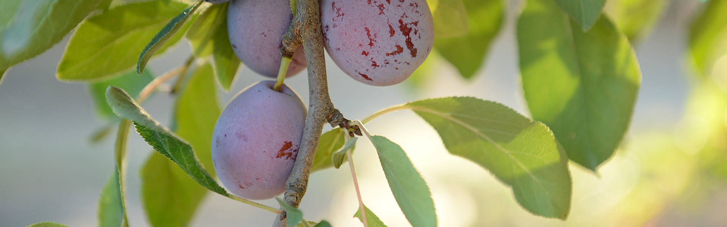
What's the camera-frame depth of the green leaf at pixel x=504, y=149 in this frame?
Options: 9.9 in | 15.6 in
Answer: 9.9 in
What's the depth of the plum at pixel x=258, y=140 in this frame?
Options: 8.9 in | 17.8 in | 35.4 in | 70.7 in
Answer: 8.9 in
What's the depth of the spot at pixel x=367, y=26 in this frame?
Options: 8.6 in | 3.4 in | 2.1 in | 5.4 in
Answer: 8.6 in
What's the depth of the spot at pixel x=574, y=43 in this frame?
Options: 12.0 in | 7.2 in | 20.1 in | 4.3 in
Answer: 12.0 in
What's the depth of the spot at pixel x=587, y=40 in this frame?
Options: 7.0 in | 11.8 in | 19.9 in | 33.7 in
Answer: 11.8 in
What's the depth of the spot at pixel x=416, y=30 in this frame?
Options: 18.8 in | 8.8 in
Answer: 8.8 in
